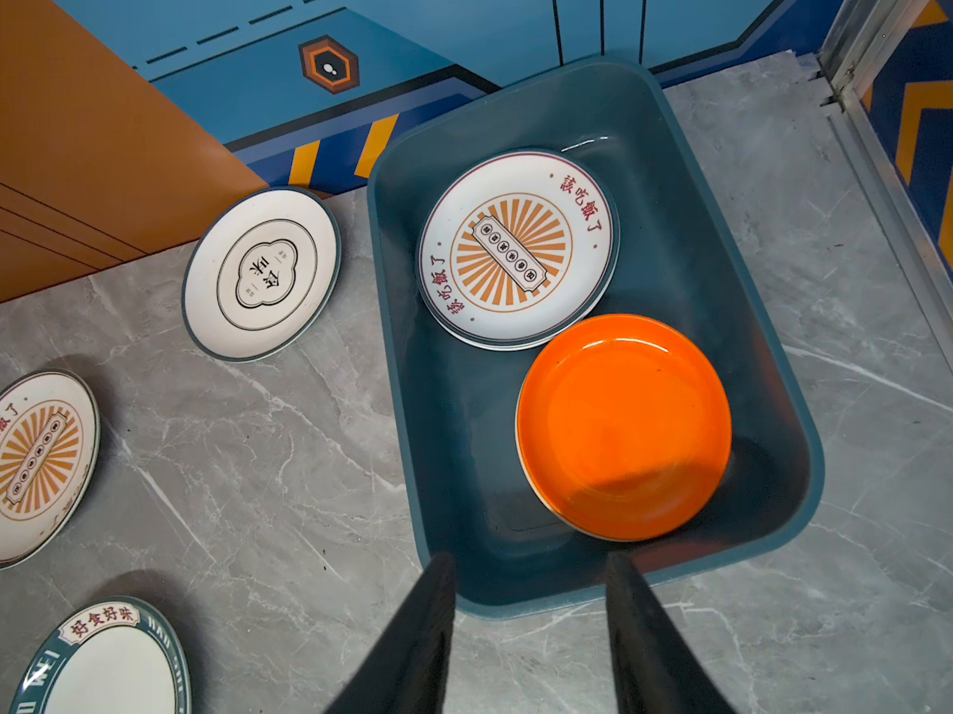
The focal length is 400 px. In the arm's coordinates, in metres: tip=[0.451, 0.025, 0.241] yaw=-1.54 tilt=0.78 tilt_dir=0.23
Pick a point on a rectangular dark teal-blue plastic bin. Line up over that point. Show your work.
Rectangular dark teal-blue plastic bin: pixel (528, 566)
Spot straight below the gripper: (586, 514)
Gap right in the image ≈ -0.043 m
Gap up in the image ≈ -0.035 m
Image right, in the arm's axes = (cos(yaw), sin(yaw)) = (cos(-1.54), sin(-1.54)) = (0.031, -1.000)
Image up, in the arm's axes = (-sin(yaw), cos(yaw)) = (1.000, 0.031)
Move = gap right × image right + gap up × image up = -0.043 × (0.031, -1.000) + (-0.035) × (1.000, 0.031) = (-0.036, 0.042) m
Goal = tip + move = (0.451, 0.025) + (-0.036, 0.042) = (0.415, 0.067) m
Length of the move = √((-0.036)² + 0.042²) = 0.055 m
Lined up before the move (within 0.02 m)? 0.055 ≥ 0.02, so no
